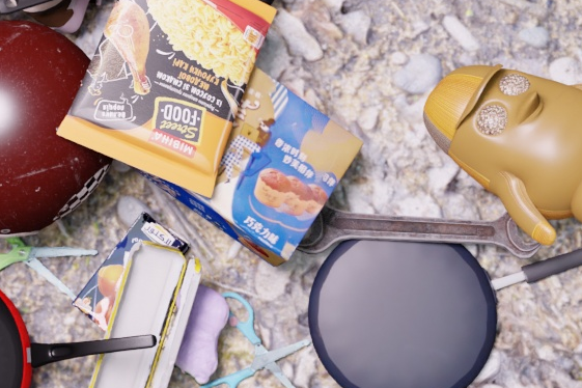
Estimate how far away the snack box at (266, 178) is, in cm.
100.1
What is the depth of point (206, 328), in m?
1.00
